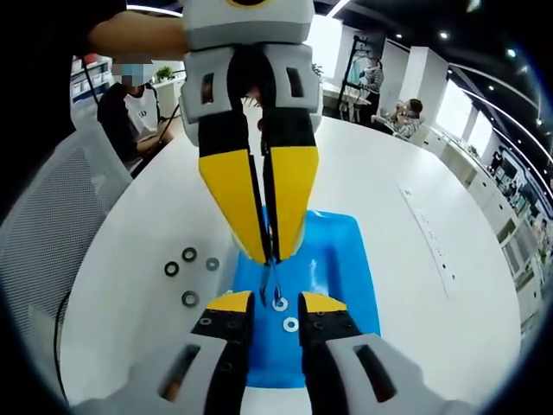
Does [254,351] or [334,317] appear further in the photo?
[254,351]

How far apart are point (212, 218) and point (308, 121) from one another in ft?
0.652

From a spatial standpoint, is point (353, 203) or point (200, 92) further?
point (353, 203)

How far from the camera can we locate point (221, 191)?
2.69 inches

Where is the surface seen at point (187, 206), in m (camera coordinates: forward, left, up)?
(0.249, 0.135, 0.008)

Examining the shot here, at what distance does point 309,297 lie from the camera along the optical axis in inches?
3.72

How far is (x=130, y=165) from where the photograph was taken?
1.953ft

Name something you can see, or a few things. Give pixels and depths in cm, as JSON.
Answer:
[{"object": "shallow blue plastic container", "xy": [346, 258], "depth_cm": 19.2}]

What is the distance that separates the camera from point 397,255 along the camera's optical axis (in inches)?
9.01

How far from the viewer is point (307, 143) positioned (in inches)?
2.94

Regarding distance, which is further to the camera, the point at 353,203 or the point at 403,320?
the point at 353,203

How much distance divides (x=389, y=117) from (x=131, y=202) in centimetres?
250.6

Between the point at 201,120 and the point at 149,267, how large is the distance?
0.191 meters

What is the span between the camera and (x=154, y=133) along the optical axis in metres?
0.674

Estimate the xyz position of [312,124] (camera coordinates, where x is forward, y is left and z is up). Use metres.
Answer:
(0.083, -0.017, 0.043)

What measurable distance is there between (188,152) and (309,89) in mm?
356

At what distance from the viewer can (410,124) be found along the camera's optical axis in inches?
54.86

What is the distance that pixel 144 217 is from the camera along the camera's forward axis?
0.222 m
